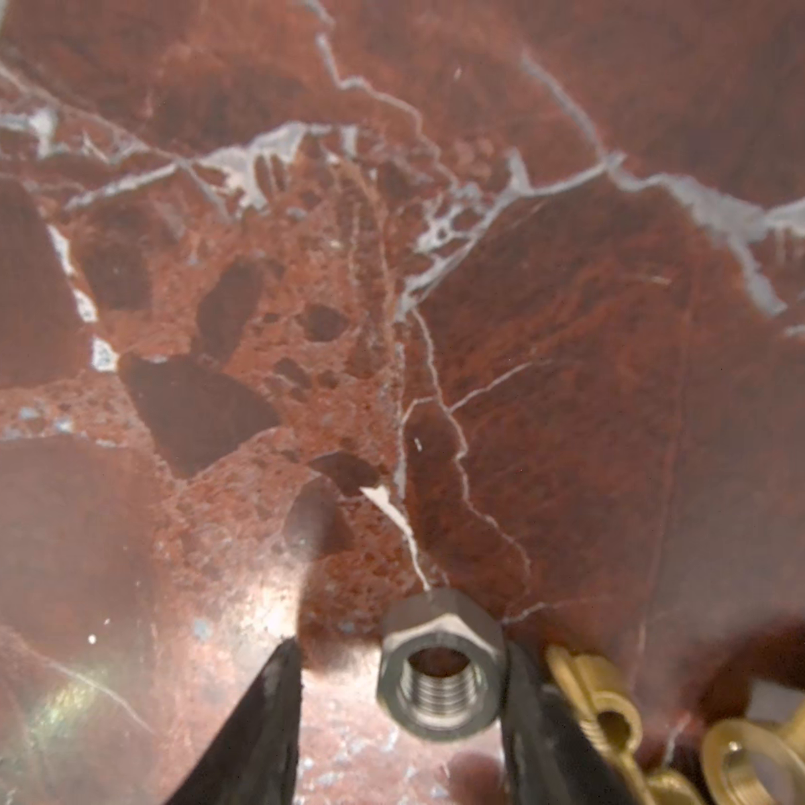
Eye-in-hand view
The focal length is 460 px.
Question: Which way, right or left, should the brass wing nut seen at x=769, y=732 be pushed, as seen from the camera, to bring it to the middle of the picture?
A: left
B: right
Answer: A

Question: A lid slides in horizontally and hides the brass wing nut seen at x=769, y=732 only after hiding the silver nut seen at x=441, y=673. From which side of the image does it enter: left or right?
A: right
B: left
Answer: B

